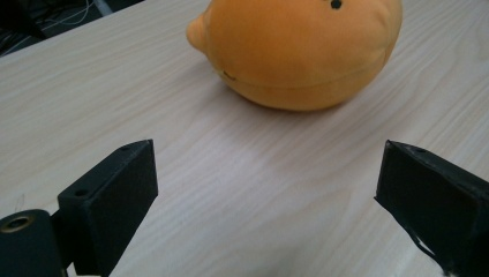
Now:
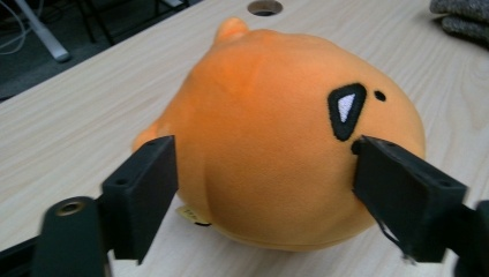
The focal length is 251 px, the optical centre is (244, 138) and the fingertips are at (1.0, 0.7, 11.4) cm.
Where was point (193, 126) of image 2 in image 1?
out of view
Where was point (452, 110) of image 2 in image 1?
[462, 45]
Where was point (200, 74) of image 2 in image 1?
out of view
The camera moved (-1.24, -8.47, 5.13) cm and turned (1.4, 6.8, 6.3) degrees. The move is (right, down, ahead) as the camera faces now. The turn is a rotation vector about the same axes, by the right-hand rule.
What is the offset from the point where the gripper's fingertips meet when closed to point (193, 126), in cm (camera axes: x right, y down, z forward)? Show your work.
Same point in image 1: out of view, so can't triangulate
Depth ≈ 10.2 cm
Right of the camera = (x - centre x) × depth / focal length = (193 - 244) × 10.2 / 251 = -2.1 cm
Down from the camera = (y - centre y) × depth / focal length = (126 - 138) × 10.2 / 251 = -0.5 cm
From the fingertips = (right, down, depth) - fingertips = (-2.1, -0.5, 10.2) - (1.0, 0.7, 11.4) = (-3.1, -1.2, -1.2) cm
Between the fingers? maybe
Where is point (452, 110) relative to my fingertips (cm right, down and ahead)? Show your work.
Same point in image 1: (462, 45)
Lens distortion: small
Corrected for the turn = (462, 45) rotated by (-1.4, -6.8, -6.3) degrees = (403, 40)
Disparity in y = 40 - 110 = -70 px
Pixels from centre = 40 - 138 = -98 px
Depth = (focal length × move down - pixels from centre × move ahead) / disparity = (251 × (-8.47) - (-98) × 5.13) / (-70) = (-2125.97 - (-502.74)) / (-70) = -1623.23 / (-70) = 23.2 cm
Right of the camera ≈ 19.4 cm
Down from the camera ≈ -2.7 cm
From the fingertips = (right, down, depth) - fingertips = (19.4, -2.7, 23.2) - (1.0, 0.7, 11.4) = (18.4, -3.4, 11.8) cm
Between the fingers? no
